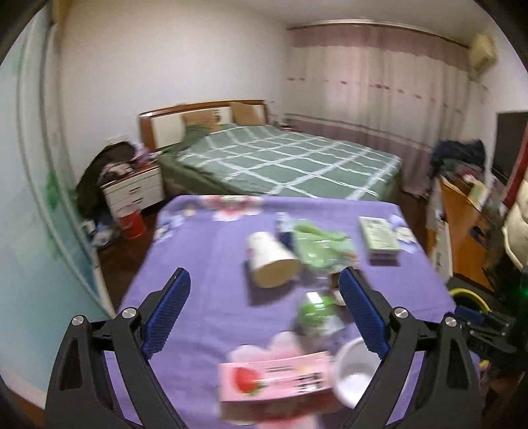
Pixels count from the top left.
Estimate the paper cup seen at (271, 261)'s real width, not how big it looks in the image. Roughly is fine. about 10 centimeters
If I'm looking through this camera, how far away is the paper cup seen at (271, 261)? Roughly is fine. about 29 centimeters
